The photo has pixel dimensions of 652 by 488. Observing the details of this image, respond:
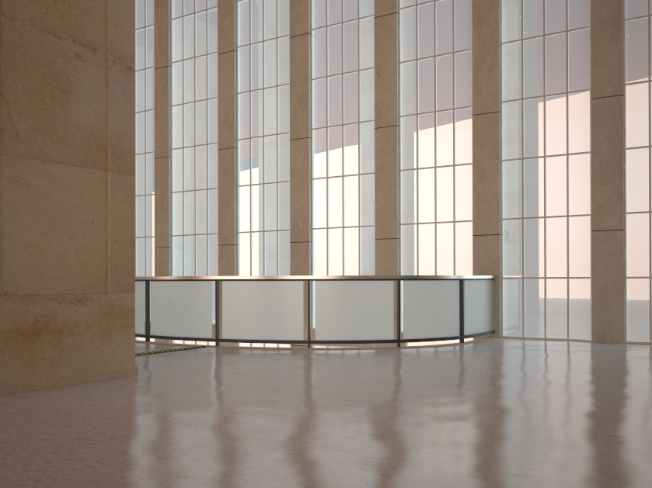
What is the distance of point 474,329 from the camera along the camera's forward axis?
18.1m

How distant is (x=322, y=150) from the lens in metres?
23.1

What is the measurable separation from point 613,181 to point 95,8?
42.7 feet

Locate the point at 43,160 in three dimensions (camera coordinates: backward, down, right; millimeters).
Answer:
(-10811, -1287, -4358)

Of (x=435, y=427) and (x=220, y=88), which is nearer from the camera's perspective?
(x=435, y=427)

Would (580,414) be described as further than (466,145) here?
No

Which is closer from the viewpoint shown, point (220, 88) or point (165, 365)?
point (165, 365)

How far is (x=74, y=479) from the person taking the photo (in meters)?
5.77

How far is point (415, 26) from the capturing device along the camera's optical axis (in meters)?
21.4

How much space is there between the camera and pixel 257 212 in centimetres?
2453

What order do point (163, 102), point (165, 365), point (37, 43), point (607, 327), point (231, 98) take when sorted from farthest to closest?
point (163, 102), point (231, 98), point (607, 327), point (165, 365), point (37, 43)

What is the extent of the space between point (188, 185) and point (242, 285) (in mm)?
10557

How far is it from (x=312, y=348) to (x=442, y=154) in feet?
25.5

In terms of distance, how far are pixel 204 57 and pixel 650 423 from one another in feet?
72.7

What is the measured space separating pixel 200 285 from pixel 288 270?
6553 millimetres

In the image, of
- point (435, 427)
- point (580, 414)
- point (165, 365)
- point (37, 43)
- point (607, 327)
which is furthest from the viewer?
point (607, 327)

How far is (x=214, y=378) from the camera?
38.0ft

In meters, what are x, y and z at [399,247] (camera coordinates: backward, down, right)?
(-21.30, 0.12, 2.29)

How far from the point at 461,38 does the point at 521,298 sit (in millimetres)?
7854

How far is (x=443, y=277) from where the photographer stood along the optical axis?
1714 cm

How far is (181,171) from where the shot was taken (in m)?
26.7

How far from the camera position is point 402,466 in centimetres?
604

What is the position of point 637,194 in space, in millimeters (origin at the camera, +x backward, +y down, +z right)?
(-17599, -1283, 8040)
